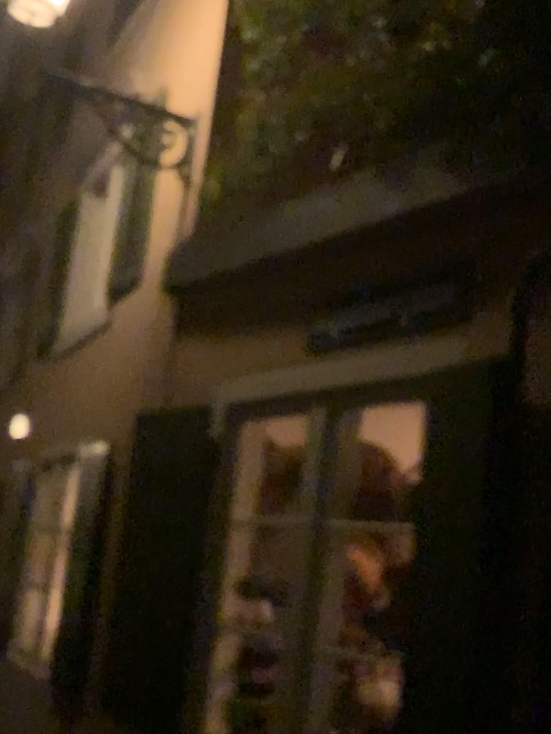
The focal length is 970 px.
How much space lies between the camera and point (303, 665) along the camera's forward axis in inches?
145

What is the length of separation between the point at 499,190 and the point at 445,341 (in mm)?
526

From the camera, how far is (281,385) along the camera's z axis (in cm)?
411

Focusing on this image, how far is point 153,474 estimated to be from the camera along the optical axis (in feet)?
15.4

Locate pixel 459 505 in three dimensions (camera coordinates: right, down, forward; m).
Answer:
(0.56, 0.42, 2.94)

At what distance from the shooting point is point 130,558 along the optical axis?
470 centimetres

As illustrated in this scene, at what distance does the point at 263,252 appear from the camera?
13.8 feet

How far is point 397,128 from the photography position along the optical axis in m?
3.03

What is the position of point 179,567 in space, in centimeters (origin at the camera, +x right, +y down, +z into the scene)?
(-44, 92, 439)

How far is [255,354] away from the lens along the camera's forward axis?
14.2 ft

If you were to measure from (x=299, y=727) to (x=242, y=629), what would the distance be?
2.41 feet

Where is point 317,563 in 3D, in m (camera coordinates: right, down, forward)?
(0.16, 0.76, 3.70)

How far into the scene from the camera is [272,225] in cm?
416

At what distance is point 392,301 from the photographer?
11.8ft
